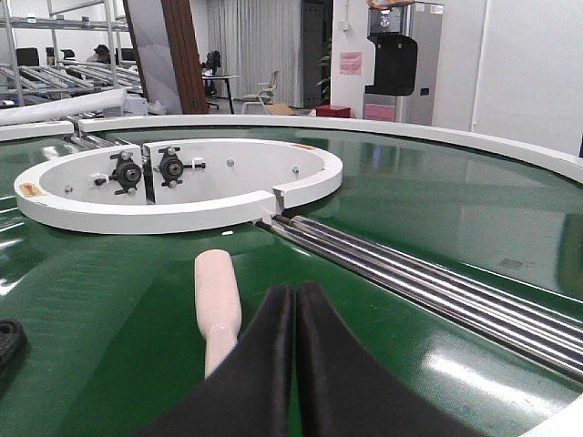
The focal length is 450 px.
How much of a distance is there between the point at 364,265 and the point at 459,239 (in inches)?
6.97

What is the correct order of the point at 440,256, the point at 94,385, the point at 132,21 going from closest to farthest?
the point at 94,385
the point at 440,256
the point at 132,21

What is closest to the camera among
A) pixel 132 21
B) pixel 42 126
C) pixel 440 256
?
pixel 440 256

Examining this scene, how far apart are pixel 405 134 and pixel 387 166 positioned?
0.453 meters

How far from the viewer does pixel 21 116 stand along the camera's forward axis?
72.30 inches

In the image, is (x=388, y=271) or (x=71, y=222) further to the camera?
(x=71, y=222)

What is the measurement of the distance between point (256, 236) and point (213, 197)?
59.0cm

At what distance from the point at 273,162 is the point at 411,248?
610 mm

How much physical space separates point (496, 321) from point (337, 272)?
18.4 centimetres

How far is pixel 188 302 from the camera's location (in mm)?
489

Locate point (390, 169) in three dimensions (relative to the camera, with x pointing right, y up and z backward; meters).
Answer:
(0.236, 0.078, -1.074)

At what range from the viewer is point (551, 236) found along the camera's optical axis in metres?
0.669

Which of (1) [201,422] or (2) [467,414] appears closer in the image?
(1) [201,422]

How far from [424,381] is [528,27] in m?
3.652

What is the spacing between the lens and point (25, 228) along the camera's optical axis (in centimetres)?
69.3

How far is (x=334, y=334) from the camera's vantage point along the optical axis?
0.307ft

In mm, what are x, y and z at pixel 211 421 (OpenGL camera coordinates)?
(-12, -33, -68)

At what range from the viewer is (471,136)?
1.333 meters

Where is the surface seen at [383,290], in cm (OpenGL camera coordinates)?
(10.5, -10.1, -51.3)

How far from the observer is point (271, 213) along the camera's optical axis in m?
0.732

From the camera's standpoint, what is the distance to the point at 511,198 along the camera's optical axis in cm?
85.0

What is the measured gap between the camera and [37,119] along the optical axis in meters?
1.863

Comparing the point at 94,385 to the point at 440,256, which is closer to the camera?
the point at 94,385
